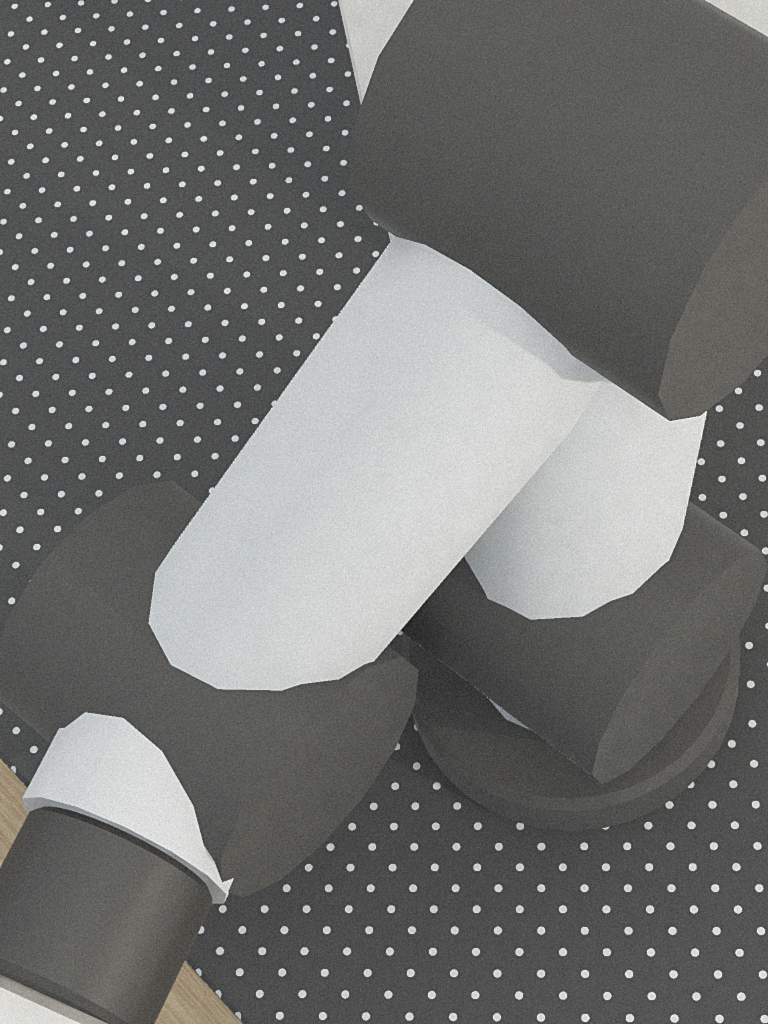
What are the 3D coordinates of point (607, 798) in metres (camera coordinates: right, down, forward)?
(0.091, 0.116, 0.881)

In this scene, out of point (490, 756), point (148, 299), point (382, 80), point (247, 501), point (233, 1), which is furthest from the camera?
point (233, 1)

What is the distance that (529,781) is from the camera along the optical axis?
2.907ft

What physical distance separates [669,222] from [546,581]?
21.5 centimetres

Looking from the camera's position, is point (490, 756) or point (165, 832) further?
point (490, 756)

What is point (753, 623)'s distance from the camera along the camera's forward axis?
3.088 feet

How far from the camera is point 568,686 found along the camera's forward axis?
31.37 inches

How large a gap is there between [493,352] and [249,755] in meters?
0.184

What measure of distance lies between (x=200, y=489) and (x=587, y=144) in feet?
1.431

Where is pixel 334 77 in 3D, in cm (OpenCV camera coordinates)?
(-2.5, -21.9, 109.4)

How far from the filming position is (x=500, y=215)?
2.024 ft

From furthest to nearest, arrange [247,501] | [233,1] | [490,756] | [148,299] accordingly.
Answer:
[233,1]
[148,299]
[490,756]
[247,501]

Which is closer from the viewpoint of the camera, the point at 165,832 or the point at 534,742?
the point at 165,832

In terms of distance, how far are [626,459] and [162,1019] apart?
110.0 centimetres

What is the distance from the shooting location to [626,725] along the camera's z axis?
2.670 feet

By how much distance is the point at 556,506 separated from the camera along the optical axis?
28.94 inches

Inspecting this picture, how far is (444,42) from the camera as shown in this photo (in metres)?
0.618

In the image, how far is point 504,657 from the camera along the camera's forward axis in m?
0.811

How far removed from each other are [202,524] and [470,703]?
19.3 cm

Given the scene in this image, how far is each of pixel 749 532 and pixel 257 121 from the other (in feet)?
1.082

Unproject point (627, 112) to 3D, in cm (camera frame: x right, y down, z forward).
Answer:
(6.7, -10.9, 59.5)

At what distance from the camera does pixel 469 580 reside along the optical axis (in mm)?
810
